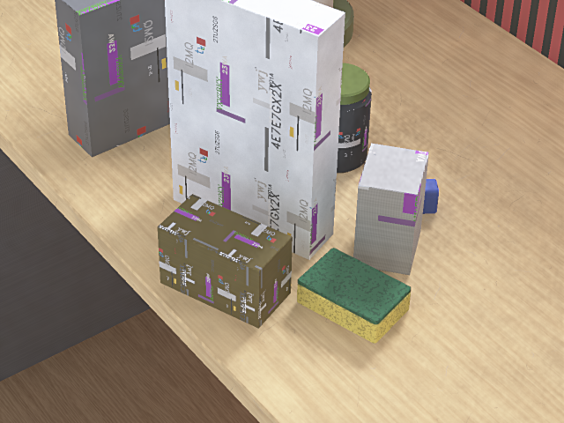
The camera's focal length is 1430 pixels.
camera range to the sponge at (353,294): 1.54 metres.
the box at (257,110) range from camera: 1.54 metres.
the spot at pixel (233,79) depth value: 1.54 metres.
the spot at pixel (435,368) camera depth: 1.51 metres.
